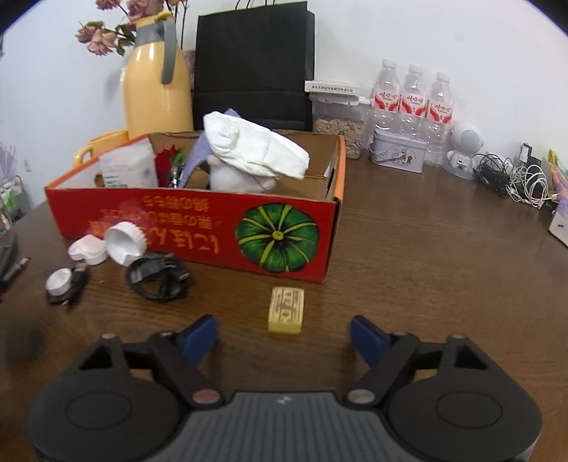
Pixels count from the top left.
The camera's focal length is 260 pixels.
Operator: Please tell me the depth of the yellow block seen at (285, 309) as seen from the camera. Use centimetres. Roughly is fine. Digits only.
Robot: 17
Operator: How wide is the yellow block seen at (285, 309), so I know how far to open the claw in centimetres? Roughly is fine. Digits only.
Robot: 2
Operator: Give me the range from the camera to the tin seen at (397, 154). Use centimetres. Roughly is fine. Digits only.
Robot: 44
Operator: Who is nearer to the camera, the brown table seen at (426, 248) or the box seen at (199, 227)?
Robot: box
